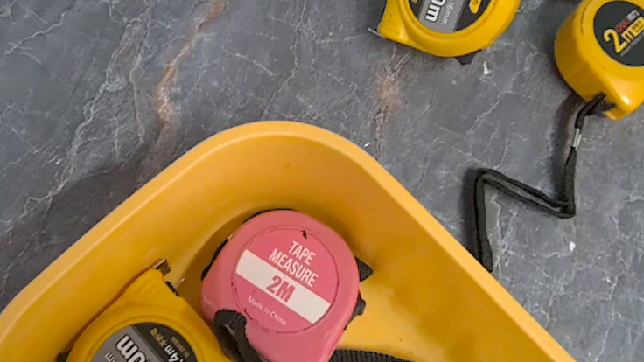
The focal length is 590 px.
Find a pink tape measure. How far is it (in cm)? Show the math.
Pixel: (288, 272)
Endpoints: (228, 241), (343, 332)
Size in pixels = √((343 − 228)² + (332 − 241)²) = 147 px
Physical size ≈ 5.7 cm
Depth = focal length × physical size / size in pixels = 590 × 5.7 / 147 = 22.9 cm
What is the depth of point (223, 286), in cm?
23.1
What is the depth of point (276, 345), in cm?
22.1
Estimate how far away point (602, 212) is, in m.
0.281
